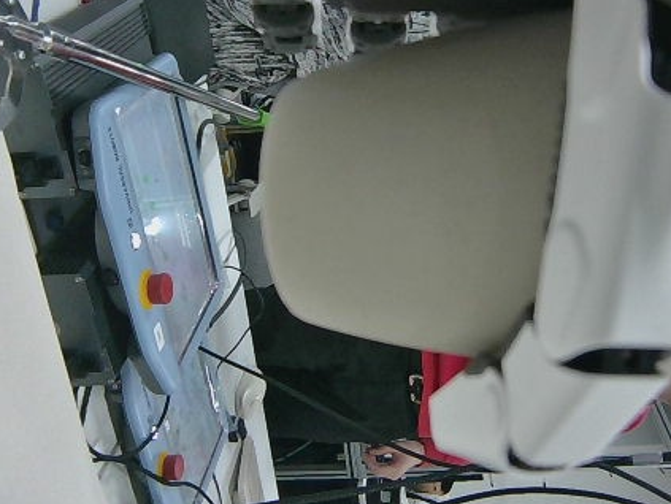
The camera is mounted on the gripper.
Is the point at (21, 305) or is the point at (489, 80) the farther one from the camera? the point at (21, 305)
Is the point at (189, 487) or is the point at (365, 100) the farther one from the camera? the point at (189, 487)
depth of the point at (356, 187) 11.0 cm
How far is the point at (349, 148) from me, looking through this camera? 11.0 cm
Please report the distance between the lens and the point at (397, 259). 10.9 cm
How far from the point at (189, 487) is the point at (489, 80)? 90.0 cm
dist the point at (397, 259) to the point at (349, 148)? 1.8 cm
